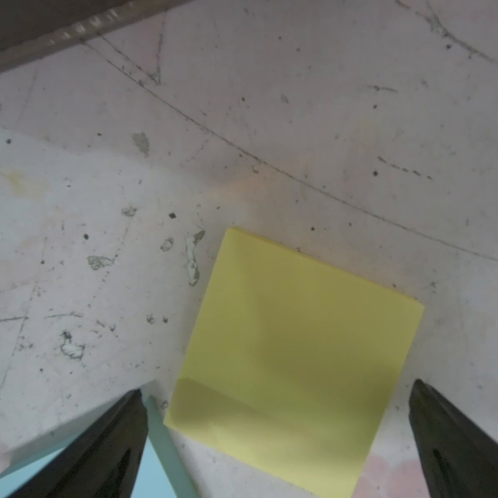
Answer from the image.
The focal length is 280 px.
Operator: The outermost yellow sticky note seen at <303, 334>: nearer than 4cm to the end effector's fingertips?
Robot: Yes
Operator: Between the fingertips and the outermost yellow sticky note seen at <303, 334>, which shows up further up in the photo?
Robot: The outermost yellow sticky note seen at <303, 334>
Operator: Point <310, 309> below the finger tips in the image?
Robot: No
